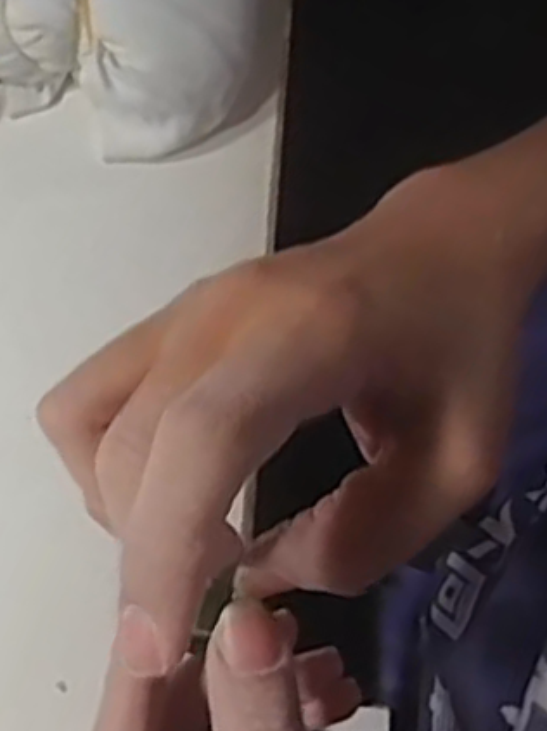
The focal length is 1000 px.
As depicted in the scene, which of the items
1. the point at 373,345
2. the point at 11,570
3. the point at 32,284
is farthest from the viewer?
the point at 32,284

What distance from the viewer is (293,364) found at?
7.60 inches

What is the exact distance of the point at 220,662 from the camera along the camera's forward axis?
0.23 m

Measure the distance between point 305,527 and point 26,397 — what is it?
17.3 centimetres

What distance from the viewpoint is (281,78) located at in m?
0.40

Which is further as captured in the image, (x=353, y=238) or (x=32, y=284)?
(x=32, y=284)

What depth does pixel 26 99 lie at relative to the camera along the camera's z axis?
392 mm

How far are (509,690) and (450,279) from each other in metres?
0.16

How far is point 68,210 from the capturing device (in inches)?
15.27

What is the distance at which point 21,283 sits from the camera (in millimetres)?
381

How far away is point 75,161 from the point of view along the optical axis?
390 millimetres

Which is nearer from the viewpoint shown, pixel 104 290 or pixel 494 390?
pixel 494 390

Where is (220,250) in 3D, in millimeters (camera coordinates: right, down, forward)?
(-21, -44, 392)

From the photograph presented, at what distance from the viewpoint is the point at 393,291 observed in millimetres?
223

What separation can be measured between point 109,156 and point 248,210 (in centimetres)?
5.7

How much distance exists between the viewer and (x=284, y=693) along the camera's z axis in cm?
22.1

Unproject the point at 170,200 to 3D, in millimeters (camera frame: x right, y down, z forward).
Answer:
(-40, -64, 391)

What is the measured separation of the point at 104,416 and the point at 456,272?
3.55 inches

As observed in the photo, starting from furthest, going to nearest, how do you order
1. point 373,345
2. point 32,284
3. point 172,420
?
point 32,284, point 373,345, point 172,420

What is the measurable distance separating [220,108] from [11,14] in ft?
0.27

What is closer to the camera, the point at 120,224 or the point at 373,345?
the point at 373,345

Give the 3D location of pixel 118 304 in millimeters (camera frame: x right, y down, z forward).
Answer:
(-59, -23, 382)

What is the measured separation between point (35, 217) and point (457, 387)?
0.722 ft
